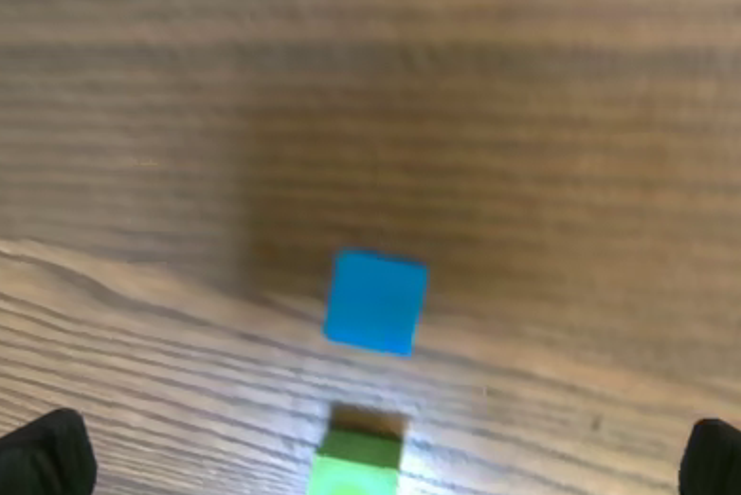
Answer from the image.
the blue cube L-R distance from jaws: left: 0.004 m
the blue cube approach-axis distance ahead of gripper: 0.083 m
